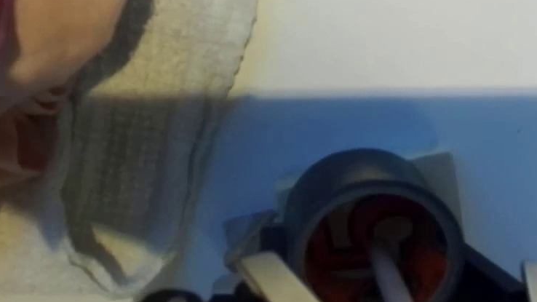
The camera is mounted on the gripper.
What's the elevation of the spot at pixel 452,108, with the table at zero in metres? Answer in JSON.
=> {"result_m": 0.000}
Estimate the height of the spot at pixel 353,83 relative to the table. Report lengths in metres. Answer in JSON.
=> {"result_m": 0.000}
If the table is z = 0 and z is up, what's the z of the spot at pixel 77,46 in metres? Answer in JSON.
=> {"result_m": 0.034}
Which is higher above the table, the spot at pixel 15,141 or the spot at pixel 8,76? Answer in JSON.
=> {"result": "spot at pixel 8,76"}
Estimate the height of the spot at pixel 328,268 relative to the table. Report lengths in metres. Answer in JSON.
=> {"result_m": 0.021}
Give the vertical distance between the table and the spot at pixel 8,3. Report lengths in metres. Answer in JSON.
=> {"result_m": 0.049}
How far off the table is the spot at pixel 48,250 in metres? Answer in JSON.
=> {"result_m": 0.025}
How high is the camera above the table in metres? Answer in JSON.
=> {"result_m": 0.161}
